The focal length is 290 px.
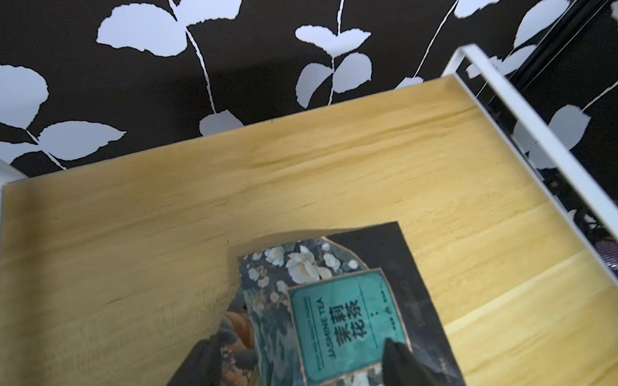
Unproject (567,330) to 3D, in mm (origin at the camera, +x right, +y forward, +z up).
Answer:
(129, 144, -64)

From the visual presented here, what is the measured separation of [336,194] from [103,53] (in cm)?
34.0

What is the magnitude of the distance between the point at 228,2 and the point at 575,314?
39.8 centimetres

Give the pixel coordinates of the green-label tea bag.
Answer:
[347,324]

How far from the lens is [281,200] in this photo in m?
0.159

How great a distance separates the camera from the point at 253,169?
0.166 meters

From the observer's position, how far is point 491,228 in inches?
6.50

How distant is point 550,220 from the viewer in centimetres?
17.2

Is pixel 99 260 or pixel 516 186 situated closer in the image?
pixel 99 260

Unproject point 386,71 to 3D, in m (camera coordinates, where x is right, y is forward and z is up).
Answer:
(0.139, 0.520, 0.204)

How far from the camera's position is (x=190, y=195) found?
156 mm

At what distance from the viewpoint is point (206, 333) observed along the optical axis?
12.7 centimetres

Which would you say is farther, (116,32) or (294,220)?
(116,32)

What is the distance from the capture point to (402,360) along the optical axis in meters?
0.082

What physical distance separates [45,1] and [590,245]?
1.562 ft

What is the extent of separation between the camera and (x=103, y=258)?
0.450 ft

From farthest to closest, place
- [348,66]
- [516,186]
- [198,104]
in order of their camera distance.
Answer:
[348,66], [198,104], [516,186]

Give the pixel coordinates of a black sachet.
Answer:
(422, 298)

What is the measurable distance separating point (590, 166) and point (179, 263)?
0.778 m
